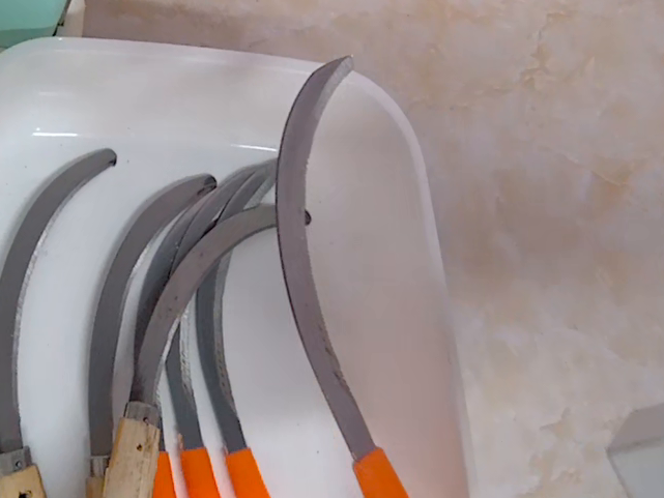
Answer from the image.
**Question:** How much distance separates the camera from the point at (117, 450)?
**Answer:** 31.3 centimetres.

**Question:** How far is the point at (137, 440) from where the picture was taken?
**Answer:** 31.6 centimetres.

**Question:** is the camera less than 80 centimetres away from the point at (136, 180)
True or false?
**Answer:** True.

**Question:** depth of the point at (218, 72)
**Answer:** 35.8 centimetres.

